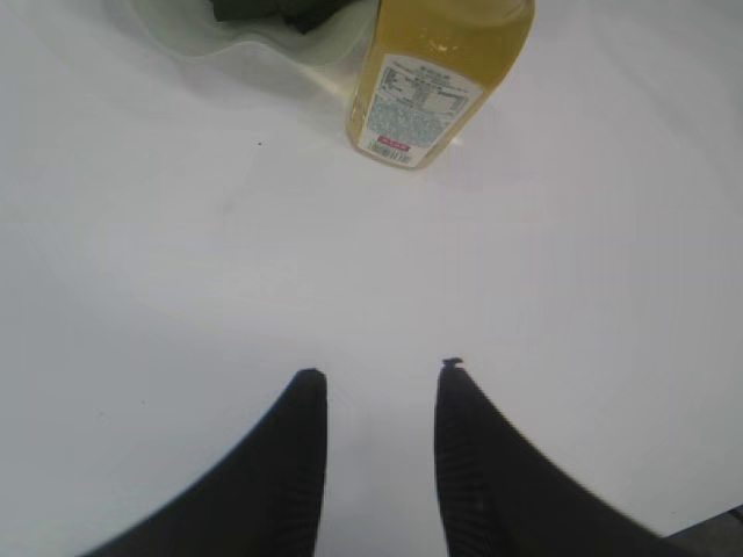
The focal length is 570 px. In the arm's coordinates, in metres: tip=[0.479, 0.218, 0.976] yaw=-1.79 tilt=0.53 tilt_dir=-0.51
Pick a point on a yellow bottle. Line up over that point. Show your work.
Yellow bottle: at (435, 70)
Going straight down, the gripper lands at: (316, 365)
Offset right in the picture: about 0.037 m
Offset up in the picture: about 0.121 m
Picture right, in the arm's axes = (cos(yaw), sin(yaw)) = (cos(-1.79), sin(-1.79)) = (-0.217, -0.976)
Picture up, in the arm's axes = (-sin(yaw), cos(yaw)) = (0.976, -0.217)
Move = offset right * picture right + offset up * picture up = 0.037 * (-0.217, -0.976) + 0.121 * (0.976, -0.217) = (0.110, -0.062) m
Goal = tip + move = (0.479, 0.218) + (0.110, -0.062) = (0.589, 0.156) m
Length of the move = sqrt(0.110^2 + (-0.062)^2) = 0.126 m
Lined up before moving (within 0.02 m)? 0.126 >= 0.02, so no
